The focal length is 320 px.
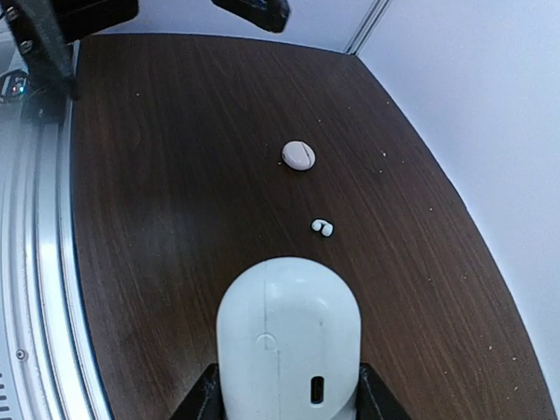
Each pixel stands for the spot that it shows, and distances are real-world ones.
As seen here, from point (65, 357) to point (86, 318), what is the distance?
0.046 m

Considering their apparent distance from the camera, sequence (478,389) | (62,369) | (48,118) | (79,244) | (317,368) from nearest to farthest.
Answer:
(317,368) → (62,369) → (79,244) → (48,118) → (478,389)

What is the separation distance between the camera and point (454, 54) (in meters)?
0.592

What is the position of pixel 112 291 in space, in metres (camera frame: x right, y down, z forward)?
(-0.169, 0.082, 0.283)

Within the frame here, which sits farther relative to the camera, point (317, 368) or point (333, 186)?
point (333, 186)

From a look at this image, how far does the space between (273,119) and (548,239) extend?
0.582 meters

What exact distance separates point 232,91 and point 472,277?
54.8 centimetres

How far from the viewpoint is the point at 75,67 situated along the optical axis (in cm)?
41.8

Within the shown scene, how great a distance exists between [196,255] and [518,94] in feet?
2.155

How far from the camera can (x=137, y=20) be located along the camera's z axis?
517 mm

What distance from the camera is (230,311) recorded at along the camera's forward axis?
0.250ft

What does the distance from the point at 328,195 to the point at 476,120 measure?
16.18 inches

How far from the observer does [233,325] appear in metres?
0.075

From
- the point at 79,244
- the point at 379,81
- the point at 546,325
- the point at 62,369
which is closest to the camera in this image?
the point at 62,369

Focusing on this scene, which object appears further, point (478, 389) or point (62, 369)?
point (478, 389)

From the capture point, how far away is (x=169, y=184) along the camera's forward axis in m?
0.375

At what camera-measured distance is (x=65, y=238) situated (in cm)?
28.6

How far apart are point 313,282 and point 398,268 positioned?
40.8 centimetres

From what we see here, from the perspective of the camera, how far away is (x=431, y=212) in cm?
55.0

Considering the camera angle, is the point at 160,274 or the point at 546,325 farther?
the point at 546,325

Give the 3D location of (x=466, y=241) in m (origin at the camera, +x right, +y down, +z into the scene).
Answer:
(0.367, 0.062, 0.551)

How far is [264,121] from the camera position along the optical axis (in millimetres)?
502

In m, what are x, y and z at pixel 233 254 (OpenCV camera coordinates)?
(-0.053, 0.051, 0.359)
